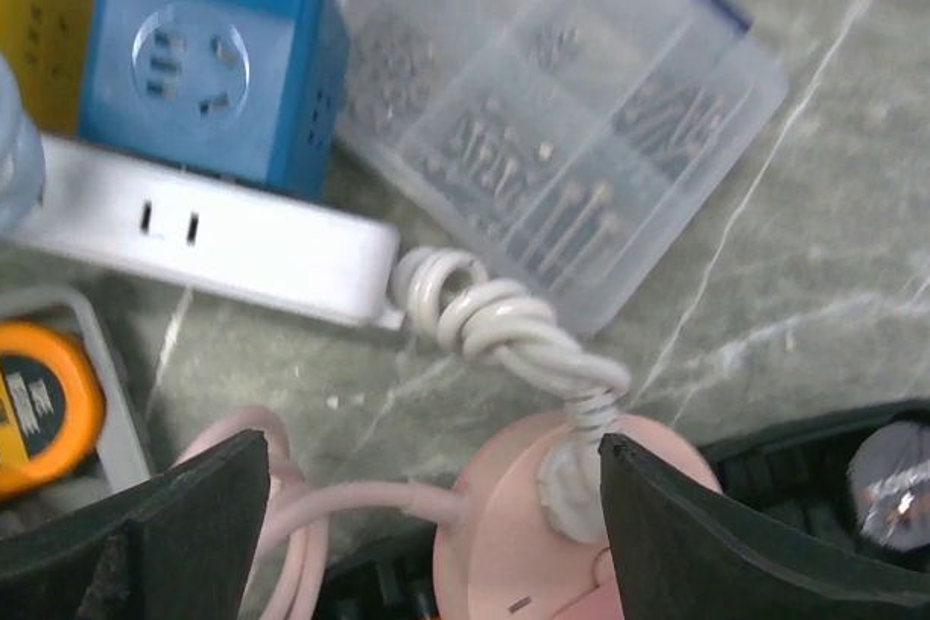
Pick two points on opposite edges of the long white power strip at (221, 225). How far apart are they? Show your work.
Real size ≈ 3.1 cm
Edges: (205, 290), (232, 182)
Apparent size = √((232 − 205)² + (290 − 182)²) = 111 px
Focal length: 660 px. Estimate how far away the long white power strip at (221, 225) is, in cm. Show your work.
Distance from the camera = focal length × real size / apparent size = 660 × 3.1 / 111 = 18.4 cm
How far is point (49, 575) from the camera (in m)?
0.071
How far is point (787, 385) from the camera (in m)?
0.300
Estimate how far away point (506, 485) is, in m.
0.192
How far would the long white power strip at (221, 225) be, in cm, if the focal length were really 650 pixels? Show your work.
Distance from the camera = focal length × real size / apparent size = 650 × 3.1 / 111 = 18.2 cm
